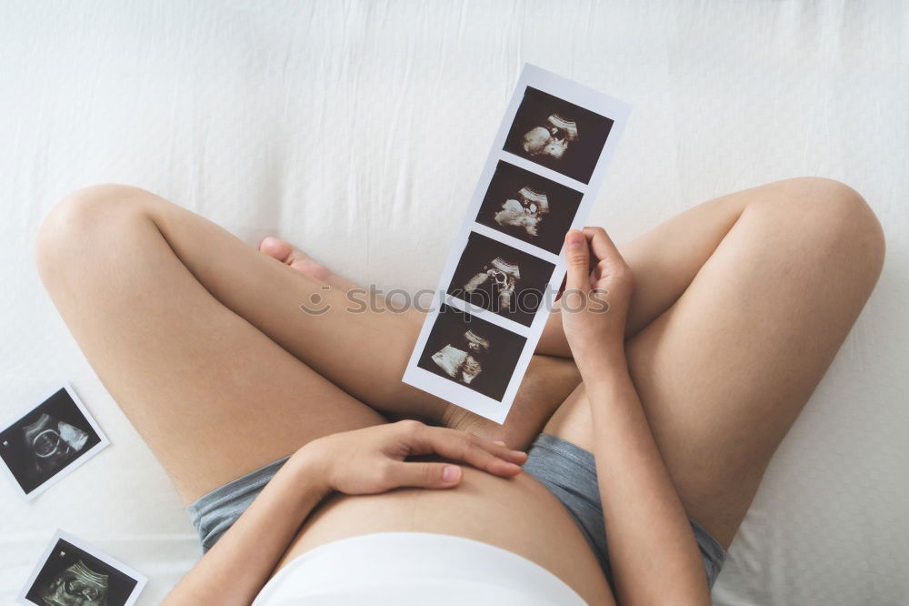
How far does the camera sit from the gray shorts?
around 81.4 cm

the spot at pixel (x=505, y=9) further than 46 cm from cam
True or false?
true

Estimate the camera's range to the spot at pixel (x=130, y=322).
around 78.1 cm

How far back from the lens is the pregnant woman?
around 71.3 cm

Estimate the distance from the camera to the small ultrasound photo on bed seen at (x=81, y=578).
around 88.8 cm

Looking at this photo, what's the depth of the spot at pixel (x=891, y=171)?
around 93.2 cm

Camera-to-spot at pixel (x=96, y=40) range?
around 101.8 cm

